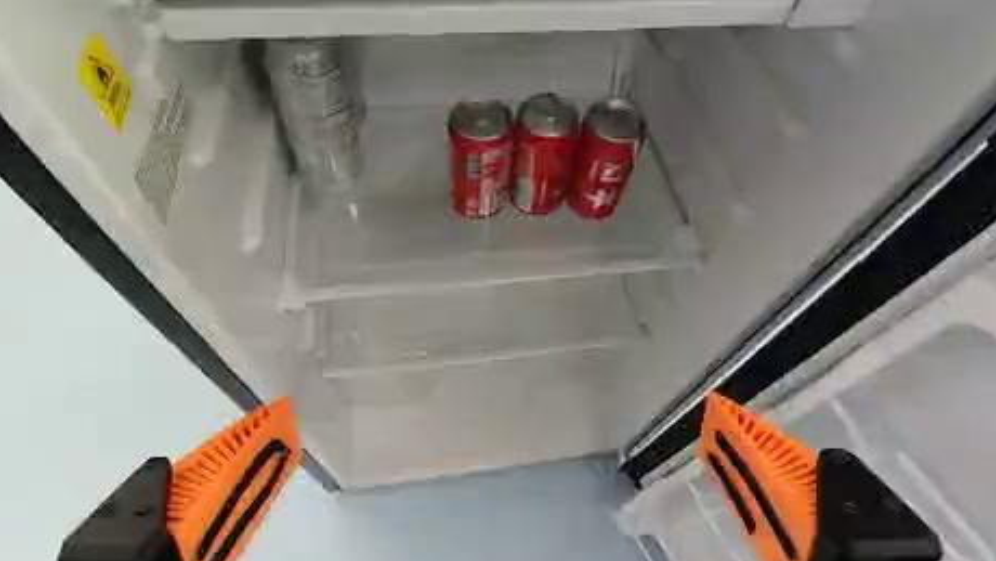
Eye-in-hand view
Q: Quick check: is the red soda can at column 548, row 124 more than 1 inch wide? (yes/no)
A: yes
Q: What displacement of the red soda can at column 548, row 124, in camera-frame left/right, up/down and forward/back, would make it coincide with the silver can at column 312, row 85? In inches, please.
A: left by 7.5 / up by 0.9 / back by 1.1
